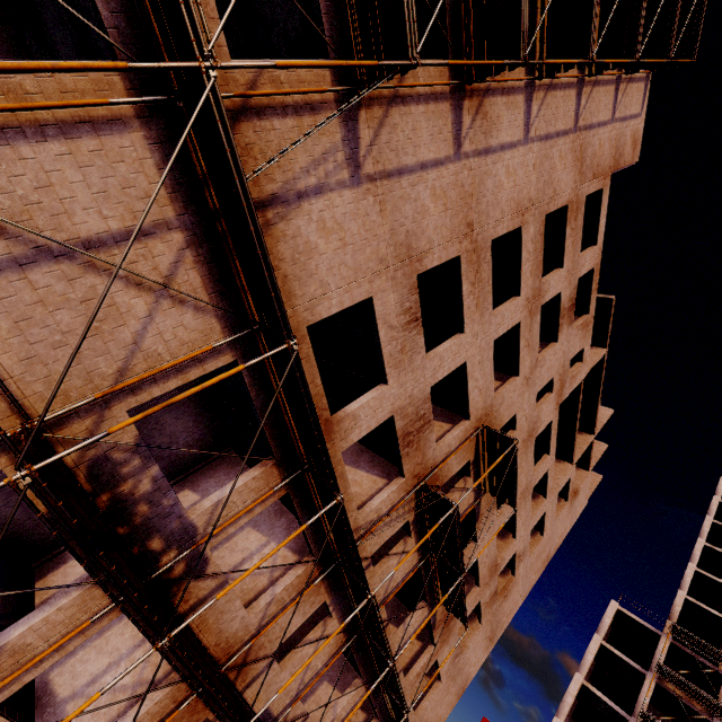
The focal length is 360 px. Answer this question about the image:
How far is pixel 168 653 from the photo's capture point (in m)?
8.38

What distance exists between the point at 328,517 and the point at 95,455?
19.1 ft

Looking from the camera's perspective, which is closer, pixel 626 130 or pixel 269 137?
pixel 269 137

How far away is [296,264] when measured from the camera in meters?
8.06

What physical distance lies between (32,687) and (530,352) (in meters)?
20.5

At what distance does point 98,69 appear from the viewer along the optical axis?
3977mm

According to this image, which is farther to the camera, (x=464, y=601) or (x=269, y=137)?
(x=464, y=601)

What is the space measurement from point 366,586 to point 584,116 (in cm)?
1949

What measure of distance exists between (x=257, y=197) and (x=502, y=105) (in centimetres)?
912

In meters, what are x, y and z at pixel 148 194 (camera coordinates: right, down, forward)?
(-3.53, -2.76, 5.99)

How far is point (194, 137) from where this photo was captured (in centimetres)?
593

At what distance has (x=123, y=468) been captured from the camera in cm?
677

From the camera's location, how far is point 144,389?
21.9ft

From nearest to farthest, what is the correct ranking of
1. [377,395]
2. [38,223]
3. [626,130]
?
[38,223]
[377,395]
[626,130]

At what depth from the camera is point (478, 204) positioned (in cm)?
1182

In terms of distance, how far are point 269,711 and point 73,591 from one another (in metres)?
8.24

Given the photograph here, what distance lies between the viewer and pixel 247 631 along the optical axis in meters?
9.80

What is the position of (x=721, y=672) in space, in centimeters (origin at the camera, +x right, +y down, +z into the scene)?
(2934, 2540, 2939)

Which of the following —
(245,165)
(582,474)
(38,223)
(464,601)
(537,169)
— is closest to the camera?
(38,223)

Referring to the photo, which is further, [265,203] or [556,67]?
[556,67]

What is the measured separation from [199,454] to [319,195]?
12.9m

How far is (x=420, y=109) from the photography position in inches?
365

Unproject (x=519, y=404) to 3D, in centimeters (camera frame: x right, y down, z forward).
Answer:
(783, 215, 1784)
